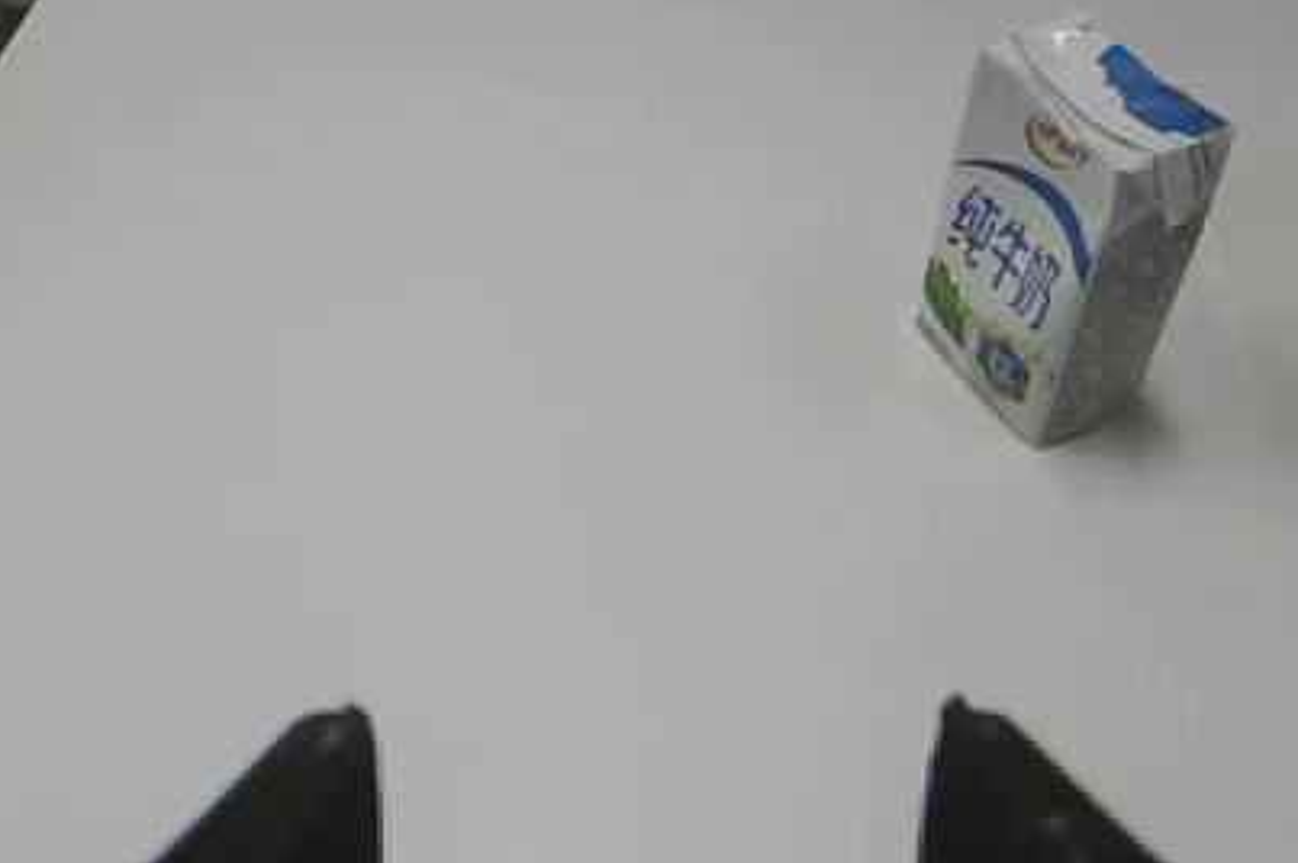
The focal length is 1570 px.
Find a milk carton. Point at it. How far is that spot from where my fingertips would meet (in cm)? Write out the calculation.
Where the fingertips would meet: at (650, 838), depth ≈ 12.0 cm
Milk carton: at (1087, 165), depth ≈ 42.1 cm
Ahead = object depth - fingertip depth = 42.1 - 12.0 = 30.1 cm
Right of the fingertips ≈ 12.1 cm
Down from the fingertips ≈ -9.8 cm
Total distance = sqrt(ahead^2 + right^2 + down^2) = sqrt(30.1^2 + 12.1^2 + (-9.8)^2) = 33.9 cm
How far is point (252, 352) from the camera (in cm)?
50.8
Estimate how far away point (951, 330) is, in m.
0.495
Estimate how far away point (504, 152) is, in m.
0.589
